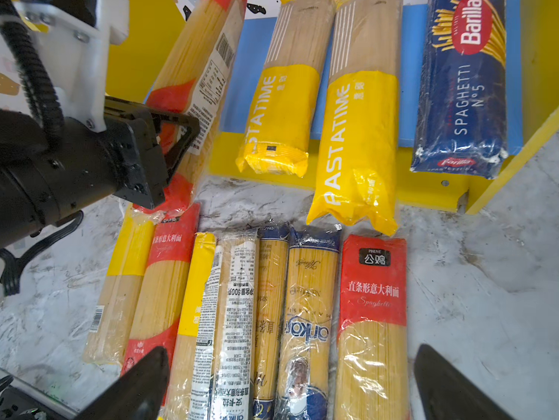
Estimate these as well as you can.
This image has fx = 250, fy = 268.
If the yellow pack near column 355, row 182 were nudged slightly to the left from the camera's view, would the yellow pack near column 355, row 182 and the Barilla pack near column 460, row 140 end up closer together or further apart?
=> further apart
Looking at a see-through print of this image from the printed side, is the Barilla pack near column 460, row 140 to the right or left of the yellow pack near column 355, row 182?
=> right
